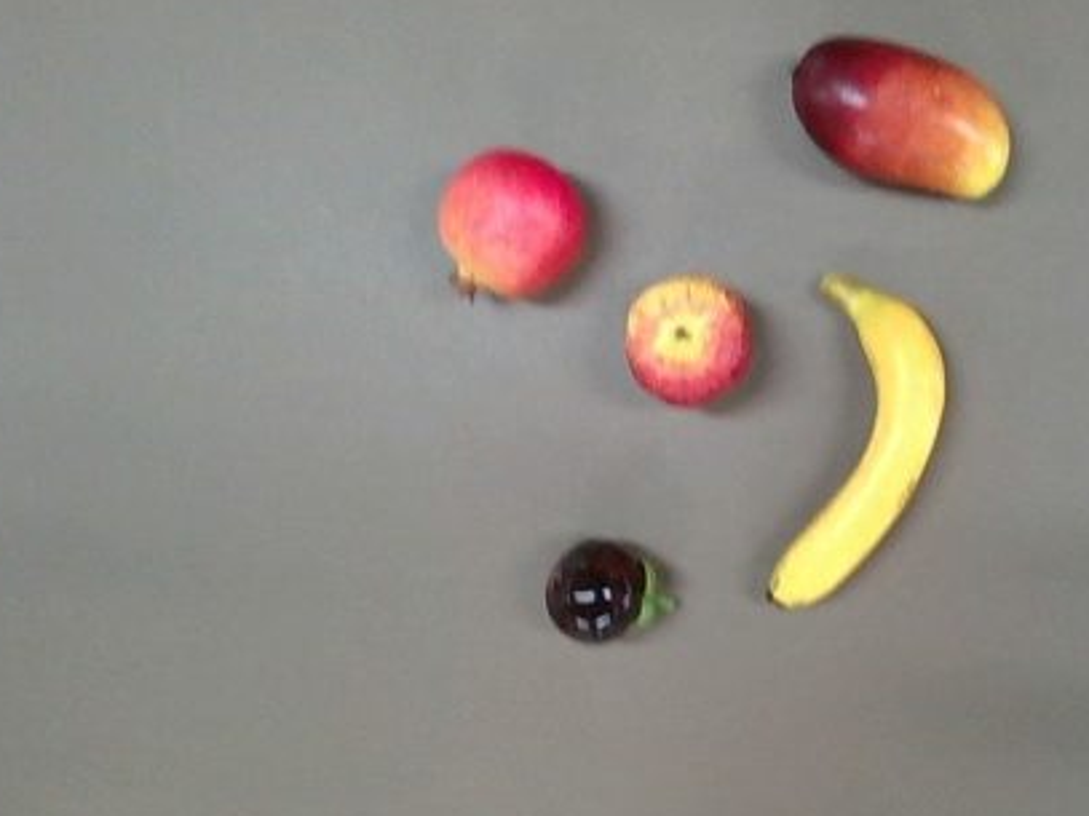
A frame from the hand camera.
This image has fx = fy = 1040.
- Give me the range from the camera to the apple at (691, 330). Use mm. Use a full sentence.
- Relative to the camera, the apple at (691, 330) sits at a depth of 554 mm.
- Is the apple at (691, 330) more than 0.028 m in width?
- yep
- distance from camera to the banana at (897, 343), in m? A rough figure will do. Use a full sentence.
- The banana at (897, 343) sits 0.57 m from the camera.
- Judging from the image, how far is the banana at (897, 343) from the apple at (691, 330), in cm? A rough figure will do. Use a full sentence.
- The segment joining the banana at (897, 343) and the apple at (691, 330) has a length of 11 cm.
